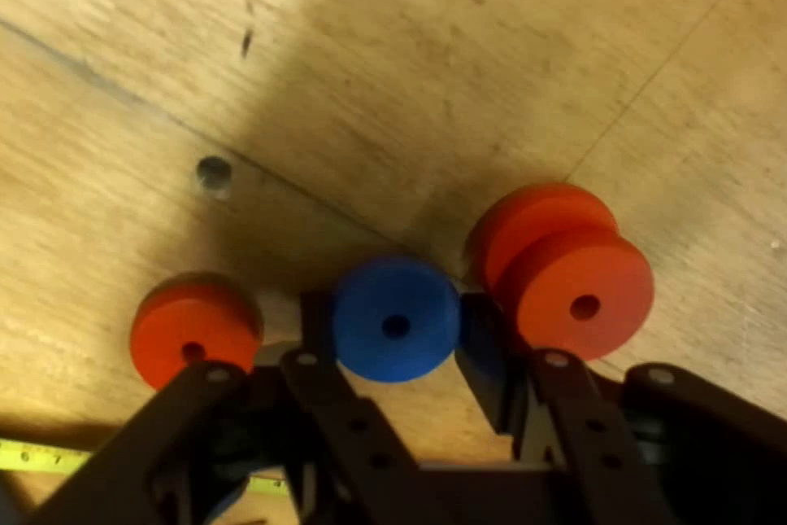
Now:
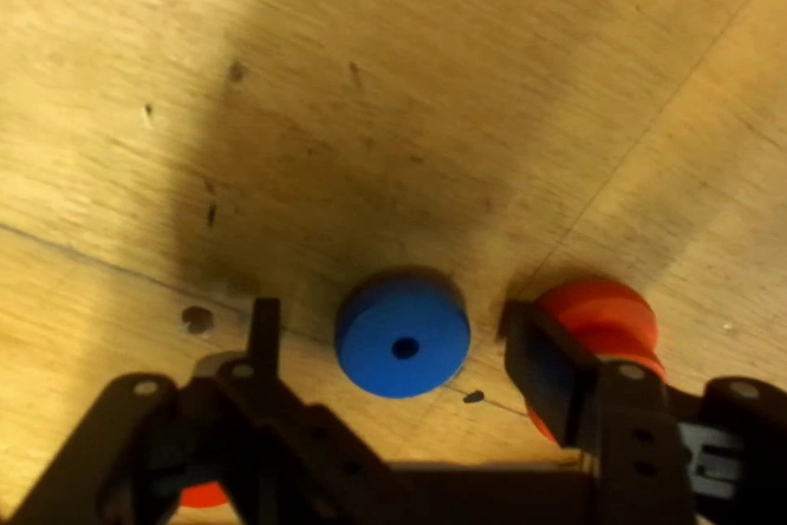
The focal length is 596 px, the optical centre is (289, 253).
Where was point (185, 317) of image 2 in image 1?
[202, 169]
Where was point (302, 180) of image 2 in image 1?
[353, 9]
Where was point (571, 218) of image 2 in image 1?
[634, 93]
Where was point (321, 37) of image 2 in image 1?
out of view
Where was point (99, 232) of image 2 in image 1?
[120, 49]
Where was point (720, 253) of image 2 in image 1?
[784, 155]
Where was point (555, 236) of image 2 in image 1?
[615, 113]
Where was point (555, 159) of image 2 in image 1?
[628, 16]
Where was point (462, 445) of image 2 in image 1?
hidden
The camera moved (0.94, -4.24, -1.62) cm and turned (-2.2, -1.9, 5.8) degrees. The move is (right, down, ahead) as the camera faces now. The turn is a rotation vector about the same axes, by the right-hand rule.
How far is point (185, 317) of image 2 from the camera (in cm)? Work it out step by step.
Match in image 1: (202, 169)
Lens distortion: small
Without the rotation = (202, 169) rotated by (2.2, 1.9, -5.8) degrees = (212, 154)
Parallax in y = 154 - 317 = -163 px
Pixels from centre = 154 - 253 = -99 px
Depth = (focal length · move down - pixels from centre · move ahead) / parallax = (596 · (-4.24) - (-99) · (-1.62)) / (-163) = (-2527.04 - 160.38) / (-163) = -2687.42 / (-163) = 16.5 cm
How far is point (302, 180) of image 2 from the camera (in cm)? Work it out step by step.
Match in image 1: (353, 9)
Lens distortion: small
Without the rotation = (353, 9) rotated by (2.2, 1.9, -5.8) degrees = (348, -25)
Parallax in y = -25 - 180 = -205 px
Pixels from centre = -25 - 253 = -278 px
Depth = (focal length · move down - pixels from centre · move ahead) / parallax = (596 · (-4.24) - (-278) · (-1.62)) / (-205) = (-2527.04 - 450.36) / (-205) = -2977.4 / (-205) = 14.5 cm
